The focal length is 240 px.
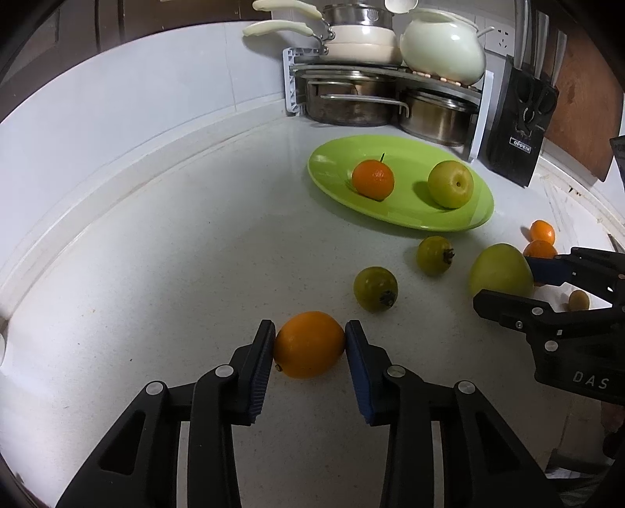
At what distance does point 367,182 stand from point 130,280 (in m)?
0.233

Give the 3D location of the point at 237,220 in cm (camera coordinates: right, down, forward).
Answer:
(-6.8, -4.2, 21.8)

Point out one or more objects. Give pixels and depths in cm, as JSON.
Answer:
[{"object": "orange fruit", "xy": [309, 344], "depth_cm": 10.4}]

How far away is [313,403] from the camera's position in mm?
113

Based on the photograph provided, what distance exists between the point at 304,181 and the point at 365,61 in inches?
11.68

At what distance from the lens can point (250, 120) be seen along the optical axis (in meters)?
0.409

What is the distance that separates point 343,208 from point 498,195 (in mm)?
238

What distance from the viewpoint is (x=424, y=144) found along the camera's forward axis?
0.295 m

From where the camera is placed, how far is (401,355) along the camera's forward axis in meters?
0.128

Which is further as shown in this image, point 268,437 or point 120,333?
point 120,333

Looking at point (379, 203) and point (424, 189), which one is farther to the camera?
point (424, 189)

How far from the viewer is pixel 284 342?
0.106m

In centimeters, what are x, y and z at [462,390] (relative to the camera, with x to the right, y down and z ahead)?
(5.1, 4.2, 6.0)

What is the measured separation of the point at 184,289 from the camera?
6.56 inches

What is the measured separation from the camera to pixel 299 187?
252mm

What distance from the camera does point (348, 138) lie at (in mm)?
305

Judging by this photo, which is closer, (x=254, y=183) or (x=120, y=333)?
(x=120, y=333)

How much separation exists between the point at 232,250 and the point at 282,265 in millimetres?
48
